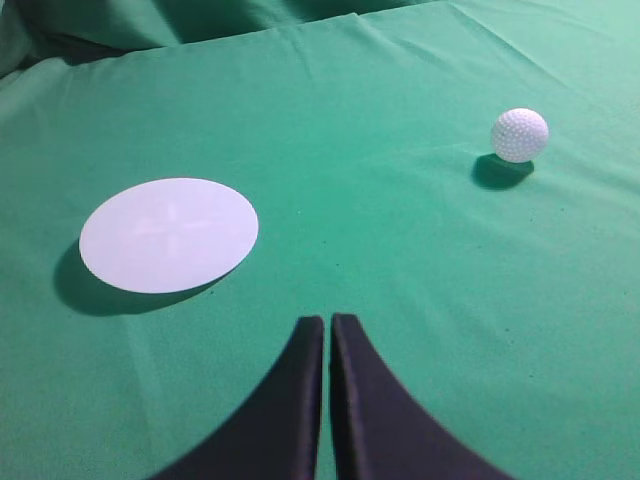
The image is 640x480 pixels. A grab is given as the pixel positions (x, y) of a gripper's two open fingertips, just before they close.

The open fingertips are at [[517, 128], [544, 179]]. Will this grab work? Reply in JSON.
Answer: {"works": true}

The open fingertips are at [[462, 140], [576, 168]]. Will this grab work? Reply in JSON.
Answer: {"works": true}

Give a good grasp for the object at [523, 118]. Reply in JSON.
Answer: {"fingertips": [[457, 156], [573, 148]]}

